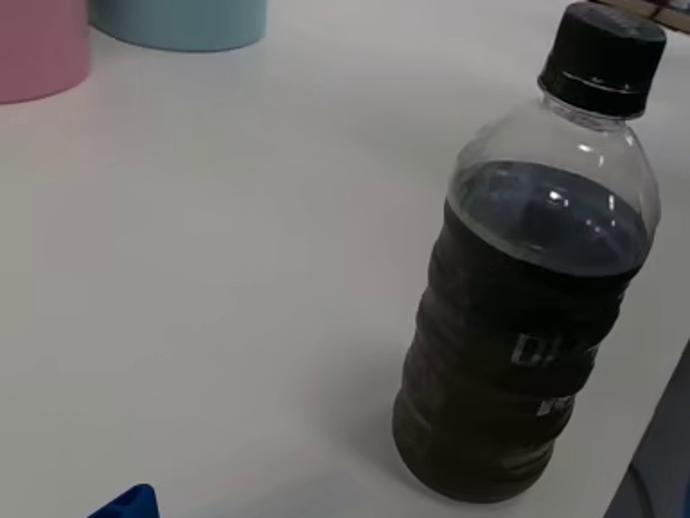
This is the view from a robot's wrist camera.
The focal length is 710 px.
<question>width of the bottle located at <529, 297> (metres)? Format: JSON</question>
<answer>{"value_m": 0.061}</answer>
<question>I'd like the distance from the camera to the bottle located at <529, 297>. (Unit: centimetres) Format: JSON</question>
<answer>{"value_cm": 21.3}</answer>
